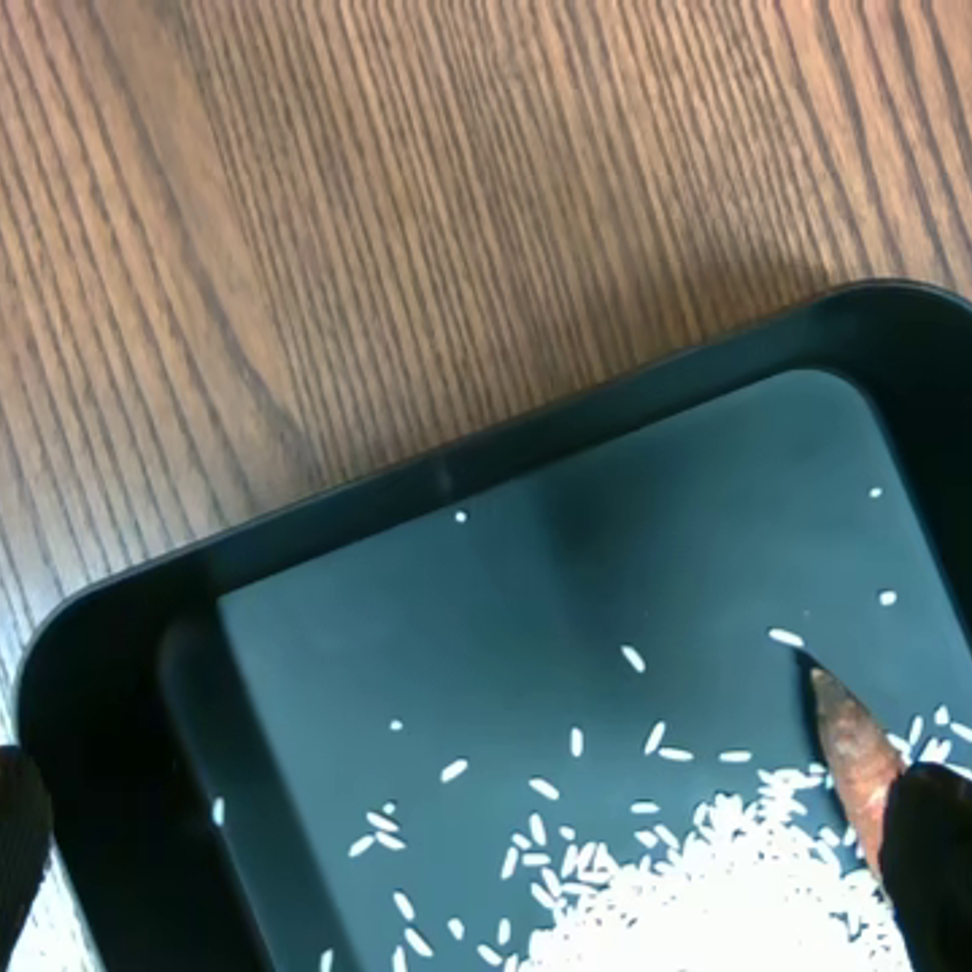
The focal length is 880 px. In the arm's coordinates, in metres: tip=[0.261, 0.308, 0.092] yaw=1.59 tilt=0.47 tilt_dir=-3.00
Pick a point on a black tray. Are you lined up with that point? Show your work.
Black tray: at (495, 579)
Where the gripper would land: (493, 651)
Error right in the picture ≈ 0.001 m
Error up in the picture ≈ 0.016 m
Picture right, in the arm's axes = (cos(yaw), sin(yaw)) = (cos(1.59), sin(1.59)) = (-0.019, 1.000)
Picture up, in the arm's axes = (-sin(yaw), cos(yaw)) = (-1.000, -0.019)
Move = error right · picture right + error up · picture up = 0.001 · (-0.019, 1.000) + 0.016 · (-1.000, -0.019) = (-0.016, 0.001) m
Target = tip + move = (0.261, 0.308) + (-0.016, 0.001) = (0.245, 0.309) m
Distance to move = √((-0.016)² + 0.001²) = 0.016 m
Lined up (within 0.02 m)? 0.016 < 0.02, so yes
